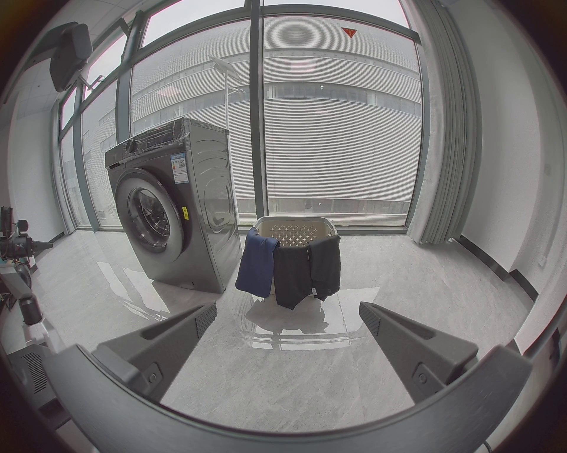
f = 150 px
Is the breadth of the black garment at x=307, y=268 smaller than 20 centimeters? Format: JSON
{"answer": true}

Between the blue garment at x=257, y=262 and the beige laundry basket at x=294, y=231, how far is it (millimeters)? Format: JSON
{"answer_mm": 317}

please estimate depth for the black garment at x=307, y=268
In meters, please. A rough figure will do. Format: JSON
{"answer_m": 0.62}

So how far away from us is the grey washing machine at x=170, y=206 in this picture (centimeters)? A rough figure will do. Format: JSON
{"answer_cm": 49}

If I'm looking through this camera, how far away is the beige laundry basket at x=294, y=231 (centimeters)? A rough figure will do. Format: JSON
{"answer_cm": 86}

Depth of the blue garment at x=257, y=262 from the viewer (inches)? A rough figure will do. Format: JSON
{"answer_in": 24}

